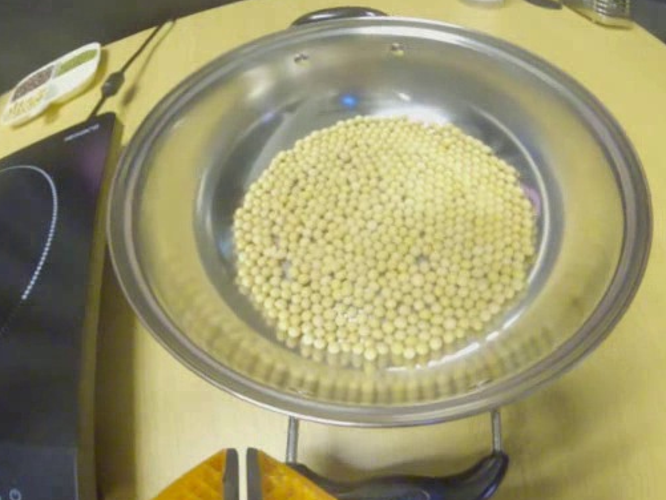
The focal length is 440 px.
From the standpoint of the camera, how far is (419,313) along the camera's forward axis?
22.3cm

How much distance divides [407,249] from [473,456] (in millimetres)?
134

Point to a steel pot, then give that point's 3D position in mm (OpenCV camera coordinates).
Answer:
[383, 354], at (27, 60, 212)

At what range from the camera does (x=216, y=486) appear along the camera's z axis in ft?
0.336

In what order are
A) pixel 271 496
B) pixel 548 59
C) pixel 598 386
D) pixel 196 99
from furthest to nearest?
1. pixel 548 59
2. pixel 196 99
3. pixel 598 386
4. pixel 271 496

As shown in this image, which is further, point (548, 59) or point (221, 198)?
point (548, 59)

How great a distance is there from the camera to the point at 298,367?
198 mm

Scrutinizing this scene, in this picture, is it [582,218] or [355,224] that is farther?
[355,224]

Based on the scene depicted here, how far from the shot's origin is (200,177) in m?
0.260

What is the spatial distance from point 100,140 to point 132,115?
0.414 ft

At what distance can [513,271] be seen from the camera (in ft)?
0.739

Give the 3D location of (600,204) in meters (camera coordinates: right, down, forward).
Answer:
(0.144, -0.030, 0.194)

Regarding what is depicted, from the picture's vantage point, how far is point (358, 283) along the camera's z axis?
0.772ft

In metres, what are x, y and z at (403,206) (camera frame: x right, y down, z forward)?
(0.044, -0.030, 0.259)

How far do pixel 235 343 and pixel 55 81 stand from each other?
0.514 metres

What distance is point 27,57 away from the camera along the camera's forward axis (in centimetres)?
47.5

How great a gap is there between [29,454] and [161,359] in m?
0.103

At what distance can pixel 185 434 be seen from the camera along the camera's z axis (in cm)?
20.7
